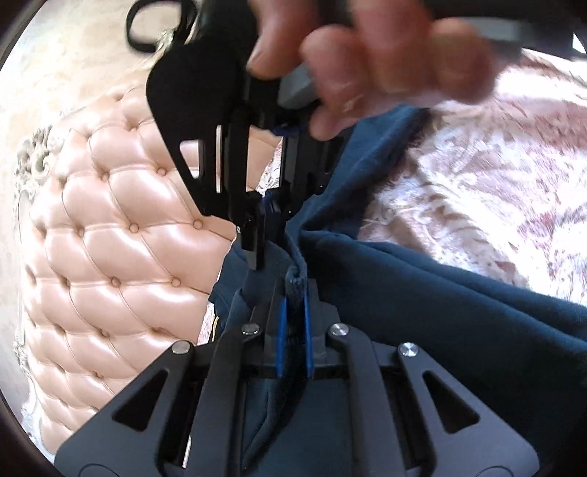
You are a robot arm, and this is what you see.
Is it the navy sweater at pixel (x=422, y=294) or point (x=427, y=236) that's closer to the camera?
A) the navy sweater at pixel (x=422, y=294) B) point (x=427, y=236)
A
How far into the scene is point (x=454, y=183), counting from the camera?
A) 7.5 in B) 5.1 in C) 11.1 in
B
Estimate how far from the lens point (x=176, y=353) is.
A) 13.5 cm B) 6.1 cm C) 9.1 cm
B
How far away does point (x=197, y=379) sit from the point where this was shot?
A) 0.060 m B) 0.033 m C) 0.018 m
A
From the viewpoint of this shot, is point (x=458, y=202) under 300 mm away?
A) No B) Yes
B
